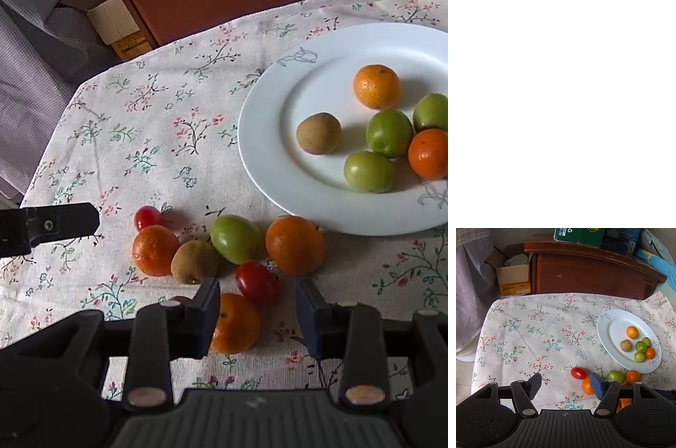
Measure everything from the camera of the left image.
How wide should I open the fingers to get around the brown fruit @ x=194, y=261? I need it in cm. 2.9 cm.
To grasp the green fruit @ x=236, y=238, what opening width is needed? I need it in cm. 2.5 cm.
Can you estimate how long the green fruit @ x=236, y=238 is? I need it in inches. 1.4 in.
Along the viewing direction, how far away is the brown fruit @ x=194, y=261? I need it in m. 0.212 m.
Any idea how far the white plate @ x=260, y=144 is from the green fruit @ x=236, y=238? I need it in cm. 7.8 cm.
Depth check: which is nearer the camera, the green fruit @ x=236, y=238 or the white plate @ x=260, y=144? The green fruit.
